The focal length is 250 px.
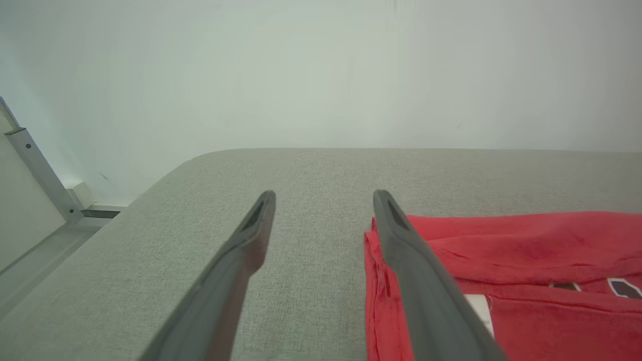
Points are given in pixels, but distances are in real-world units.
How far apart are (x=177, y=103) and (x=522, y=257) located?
0.752m

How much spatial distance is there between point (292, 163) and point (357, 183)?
126 millimetres

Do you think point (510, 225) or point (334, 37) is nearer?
point (510, 225)

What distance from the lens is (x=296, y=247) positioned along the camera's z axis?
0.246 m

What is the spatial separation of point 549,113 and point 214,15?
793mm

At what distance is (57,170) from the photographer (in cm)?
78.8

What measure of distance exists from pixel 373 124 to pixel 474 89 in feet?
0.771

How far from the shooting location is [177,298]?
209 mm

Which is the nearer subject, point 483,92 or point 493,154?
point 493,154

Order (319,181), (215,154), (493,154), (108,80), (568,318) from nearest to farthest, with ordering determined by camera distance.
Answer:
(568,318)
(319,181)
(493,154)
(215,154)
(108,80)

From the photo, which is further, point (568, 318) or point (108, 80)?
point (108, 80)

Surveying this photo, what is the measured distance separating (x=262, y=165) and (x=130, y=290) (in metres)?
0.249

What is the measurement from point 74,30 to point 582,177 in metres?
1.073

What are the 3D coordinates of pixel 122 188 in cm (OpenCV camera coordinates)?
(-66.6, -0.9, 79.8)

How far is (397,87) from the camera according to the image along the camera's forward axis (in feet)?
1.817

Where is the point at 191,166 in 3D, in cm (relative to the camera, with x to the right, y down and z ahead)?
(-23.8, -4.7, 44.4)

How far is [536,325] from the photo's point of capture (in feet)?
0.541

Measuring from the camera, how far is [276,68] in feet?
1.839

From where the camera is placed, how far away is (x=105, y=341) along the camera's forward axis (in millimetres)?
181

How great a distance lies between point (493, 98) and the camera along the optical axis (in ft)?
1.781

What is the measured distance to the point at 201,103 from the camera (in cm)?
62.2

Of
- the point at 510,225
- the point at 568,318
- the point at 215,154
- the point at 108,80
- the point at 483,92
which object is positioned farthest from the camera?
the point at 108,80

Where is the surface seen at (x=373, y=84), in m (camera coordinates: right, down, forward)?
(0.122, -0.246, 0.557)
